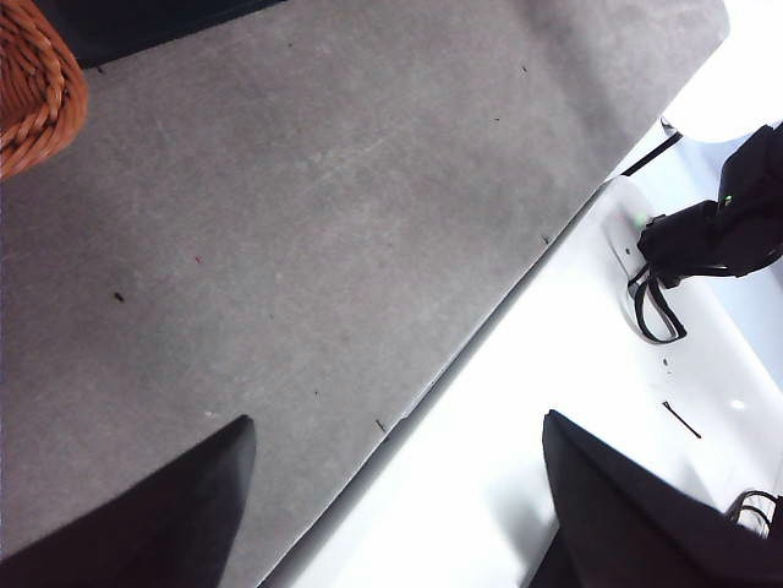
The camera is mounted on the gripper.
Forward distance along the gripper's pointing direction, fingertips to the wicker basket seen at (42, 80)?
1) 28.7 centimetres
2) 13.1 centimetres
2) 13.1 centimetres
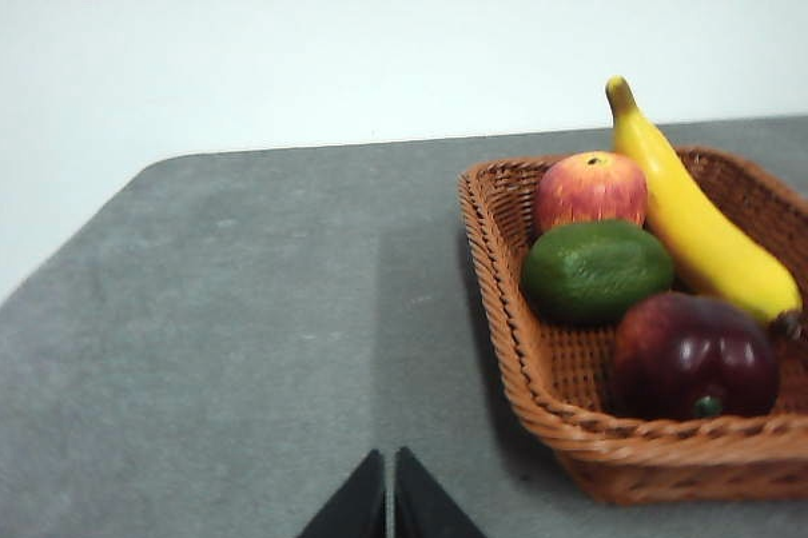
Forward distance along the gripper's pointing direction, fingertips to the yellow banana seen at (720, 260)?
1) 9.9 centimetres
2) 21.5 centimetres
2) 21.5 centimetres
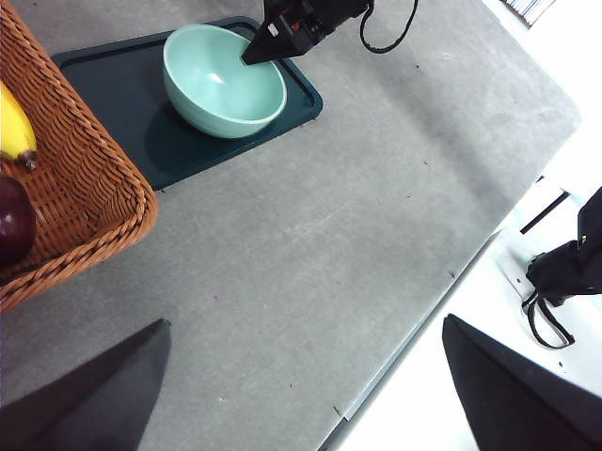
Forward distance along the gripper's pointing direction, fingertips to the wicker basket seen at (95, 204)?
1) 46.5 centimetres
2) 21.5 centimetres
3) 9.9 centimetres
2) 21.5 centimetres
